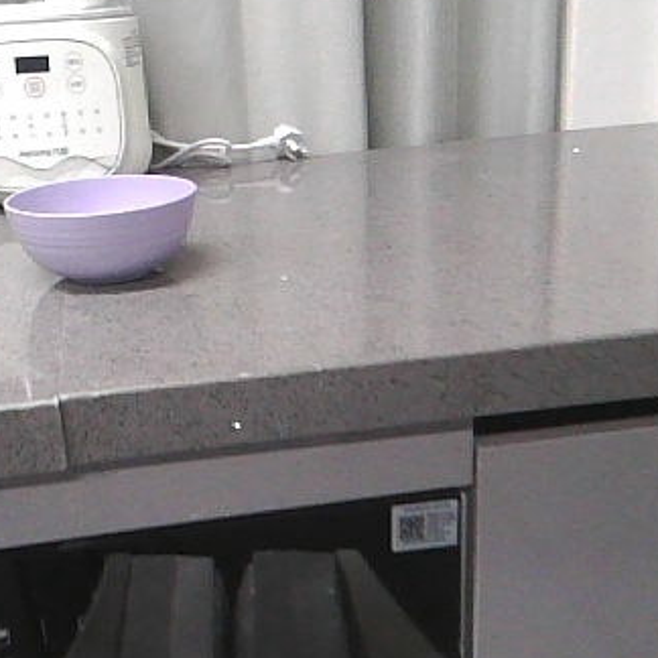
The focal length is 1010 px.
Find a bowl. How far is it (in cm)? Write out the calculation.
Location: (98, 230)
Endpoints: (20, 238), (189, 221)
Span in the image = √((189 - 20)² + (238 - 221)²) = 170 px
True span ≈ 11.4 cm
Depth = focal length · true span / span in the image = 1010 · 11.4 / 170 = 67.7 cm
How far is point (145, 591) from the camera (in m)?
0.105
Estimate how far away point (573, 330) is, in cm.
56.0
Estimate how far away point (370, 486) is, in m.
0.572
